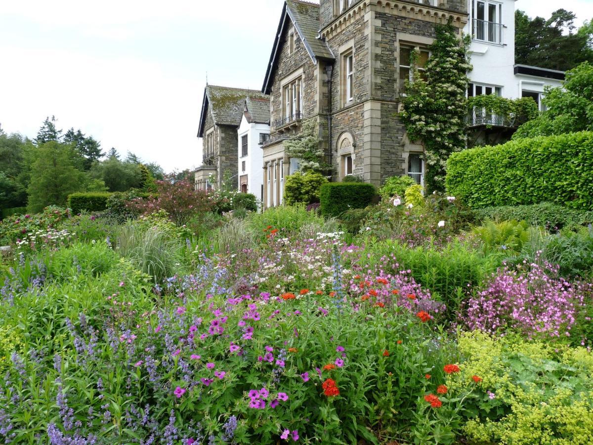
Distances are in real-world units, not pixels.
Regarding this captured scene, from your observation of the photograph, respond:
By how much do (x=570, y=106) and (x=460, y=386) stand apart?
50.5 ft

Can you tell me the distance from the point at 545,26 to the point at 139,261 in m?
37.7

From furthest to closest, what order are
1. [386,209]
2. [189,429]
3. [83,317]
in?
[386,209], [83,317], [189,429]

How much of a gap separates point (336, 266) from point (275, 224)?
7359mm

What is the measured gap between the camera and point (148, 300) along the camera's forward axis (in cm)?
407

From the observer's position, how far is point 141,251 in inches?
274

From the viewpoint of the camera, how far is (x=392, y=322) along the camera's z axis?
11.4ft

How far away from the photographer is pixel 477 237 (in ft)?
26.2

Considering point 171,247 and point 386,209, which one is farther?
point 386,209

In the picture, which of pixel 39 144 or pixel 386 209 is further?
pixel 39 144

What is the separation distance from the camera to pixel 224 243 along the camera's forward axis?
25.8ft

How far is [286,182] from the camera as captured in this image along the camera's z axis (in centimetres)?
1950

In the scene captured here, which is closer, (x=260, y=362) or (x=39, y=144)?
(x=260, y=362)

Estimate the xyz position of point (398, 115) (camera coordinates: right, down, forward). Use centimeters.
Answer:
(403, -423, 1738)

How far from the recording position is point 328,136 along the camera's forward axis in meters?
20.0

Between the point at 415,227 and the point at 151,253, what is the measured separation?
498 centimetres

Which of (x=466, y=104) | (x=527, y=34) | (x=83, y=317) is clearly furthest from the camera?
(x=527, y=34)

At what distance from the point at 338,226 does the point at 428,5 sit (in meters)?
12.2

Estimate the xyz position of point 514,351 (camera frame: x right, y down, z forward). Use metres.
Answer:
(1.71, 1.01, 3.44)

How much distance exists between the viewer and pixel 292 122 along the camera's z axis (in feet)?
72.1

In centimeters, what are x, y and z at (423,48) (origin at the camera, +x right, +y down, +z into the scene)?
(524, -721, 1811)

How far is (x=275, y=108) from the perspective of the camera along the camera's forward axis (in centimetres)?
2539

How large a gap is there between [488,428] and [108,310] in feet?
10.6
